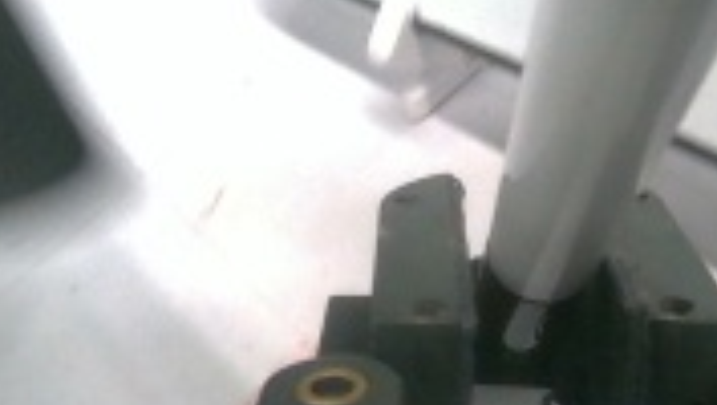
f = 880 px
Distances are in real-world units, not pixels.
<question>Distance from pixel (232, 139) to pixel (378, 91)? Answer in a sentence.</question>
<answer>A string stretched from pixel (378, 91) to pixel (232, 139) would measure 5 centimeters.</answer>
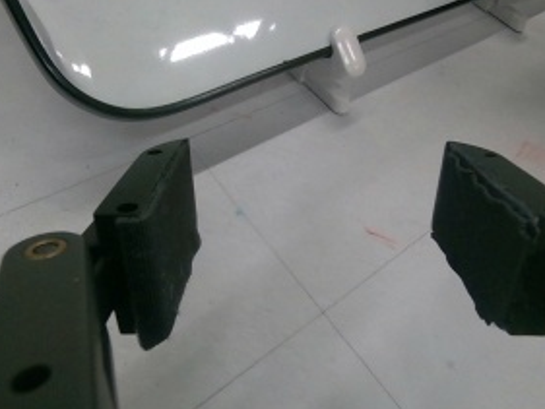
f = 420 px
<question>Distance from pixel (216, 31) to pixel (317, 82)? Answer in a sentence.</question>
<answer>A string stretched from pixel (317, 82) to pixel (216, 31) would measure 6 centimeters.</answer>
